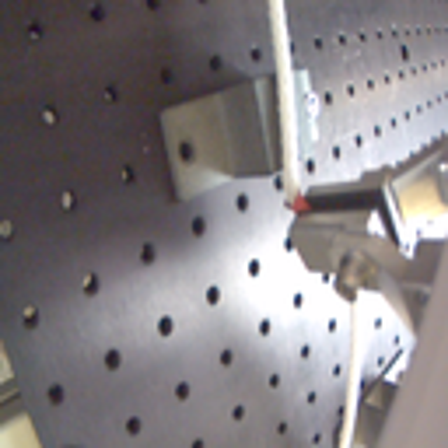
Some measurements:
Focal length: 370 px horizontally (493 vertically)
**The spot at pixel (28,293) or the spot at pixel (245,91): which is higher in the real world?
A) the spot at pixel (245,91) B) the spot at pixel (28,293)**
A

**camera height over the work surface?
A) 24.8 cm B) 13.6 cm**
B

